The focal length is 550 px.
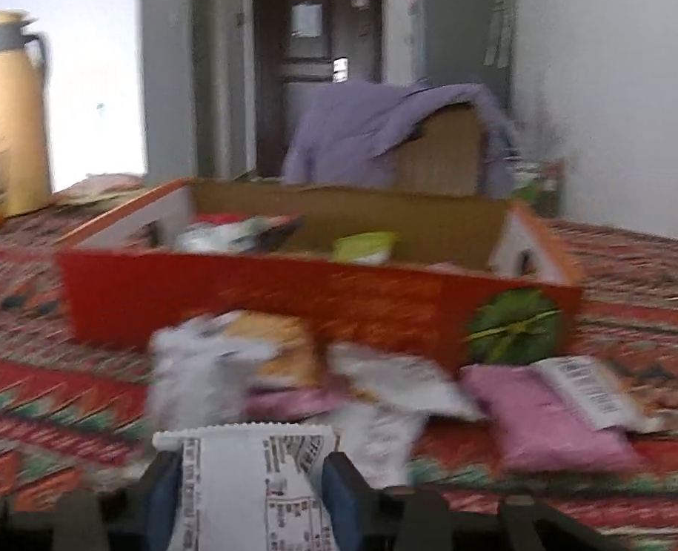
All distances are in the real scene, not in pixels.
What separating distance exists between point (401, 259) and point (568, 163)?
1.727 meters

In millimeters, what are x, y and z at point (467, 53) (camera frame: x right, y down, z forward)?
(771, -1281, 2945)

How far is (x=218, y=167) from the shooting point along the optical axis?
4.136m

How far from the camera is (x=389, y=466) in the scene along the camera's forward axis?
236 mm

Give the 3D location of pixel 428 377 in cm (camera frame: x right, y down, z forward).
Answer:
(4.7, 5.1, 27.7)

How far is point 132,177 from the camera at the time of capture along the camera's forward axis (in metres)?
0.798

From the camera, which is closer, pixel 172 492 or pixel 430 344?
pixel 172 492

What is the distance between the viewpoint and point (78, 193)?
720 mm

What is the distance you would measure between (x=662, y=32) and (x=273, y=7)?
403.2 centimetres

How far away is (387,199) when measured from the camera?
519mm

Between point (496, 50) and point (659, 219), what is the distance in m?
2.029

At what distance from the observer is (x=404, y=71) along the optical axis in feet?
15.065

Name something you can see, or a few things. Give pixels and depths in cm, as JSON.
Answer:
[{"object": "white snack packet", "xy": [251, 511], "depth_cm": 11.6}]

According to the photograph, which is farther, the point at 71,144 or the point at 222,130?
the point at 222,130

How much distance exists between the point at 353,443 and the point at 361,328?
8.5cm

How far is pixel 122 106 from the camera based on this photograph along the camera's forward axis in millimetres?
2713

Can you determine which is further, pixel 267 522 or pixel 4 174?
pixel 4 174

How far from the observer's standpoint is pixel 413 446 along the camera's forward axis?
10.39 inches
